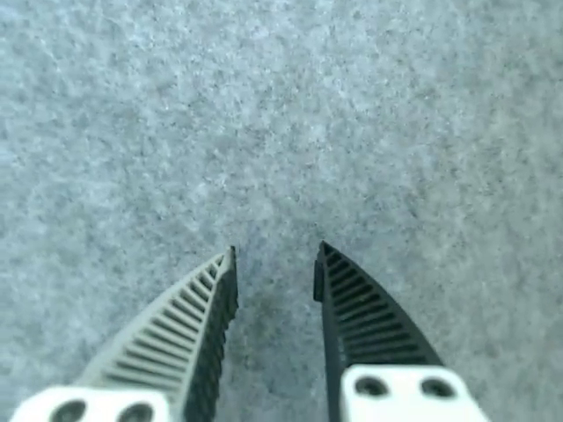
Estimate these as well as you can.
Between the spot at pixel [120, 381] and the spot at pixel [556, 65], the one more in the foreground is the spot at pixel [120, 381].
The 3D distance between the spot at pixel [550, 124] and the spot at pixel [164, 304] comes to 16.9 centimetres.
In the depth comparison of the spot at pixel [107, 245] and the spot at pixel [164, 304], the closer one is the spot at pixel [164, 304].
The distance between the camera and the spot at pixel [53, 122] comes out to 12.7 centimetres.
From where the picture was taken, the spot at pixel [100, 108] is about 12.9 centimetres away.
The depth of the spot at pixel [550, 124] is 16.7 centimetres.
As the crow flies, the spot at pixel [100, 108] to the spot at pixel [53, 122] is 1.5 centimetres.
